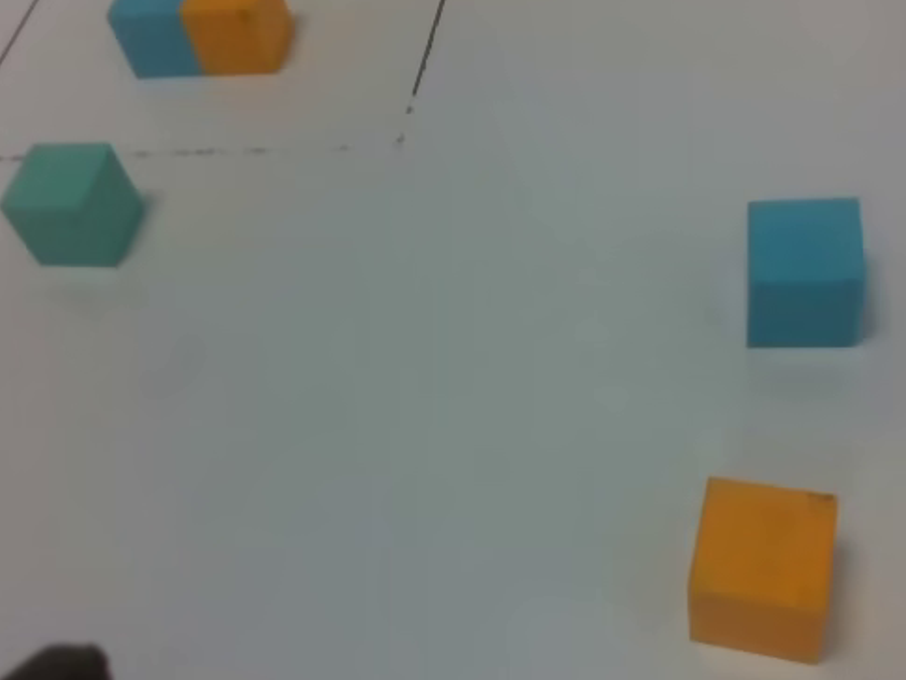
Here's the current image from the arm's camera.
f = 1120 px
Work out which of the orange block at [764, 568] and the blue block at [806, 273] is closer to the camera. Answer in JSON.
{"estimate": "orange block"}
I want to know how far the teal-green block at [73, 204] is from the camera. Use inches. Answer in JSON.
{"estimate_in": 19.8}
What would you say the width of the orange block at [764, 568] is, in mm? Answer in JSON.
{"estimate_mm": 41}
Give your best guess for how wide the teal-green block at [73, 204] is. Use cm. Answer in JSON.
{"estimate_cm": 6.6}
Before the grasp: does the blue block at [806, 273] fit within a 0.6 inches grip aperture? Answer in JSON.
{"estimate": false}
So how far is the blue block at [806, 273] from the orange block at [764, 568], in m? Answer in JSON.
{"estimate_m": 0.120}
